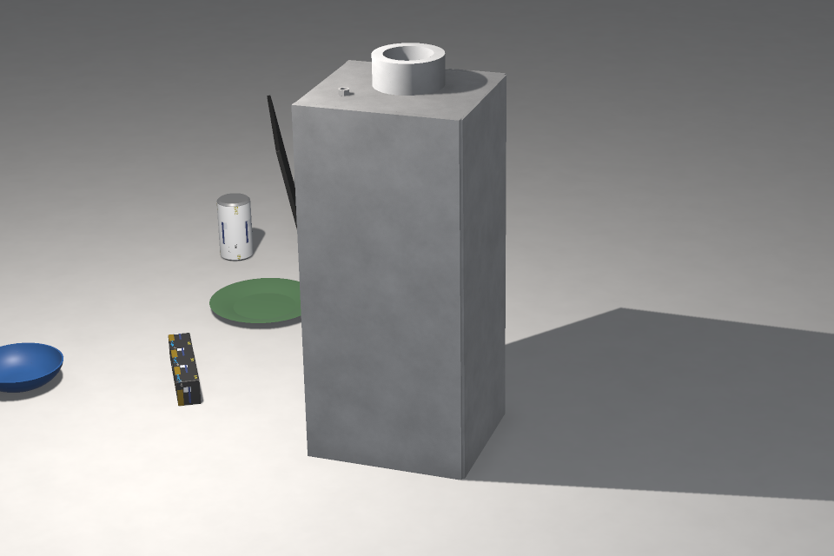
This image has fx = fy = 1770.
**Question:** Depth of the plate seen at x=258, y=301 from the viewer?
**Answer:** 3.33 meters.

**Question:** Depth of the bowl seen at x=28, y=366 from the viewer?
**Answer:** 3.08 meters.

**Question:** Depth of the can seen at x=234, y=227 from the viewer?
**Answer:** 3.48 meters.

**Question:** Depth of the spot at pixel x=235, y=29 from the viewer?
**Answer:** 5.06 meters.

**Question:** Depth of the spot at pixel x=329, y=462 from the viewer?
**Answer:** 2.77 meters.

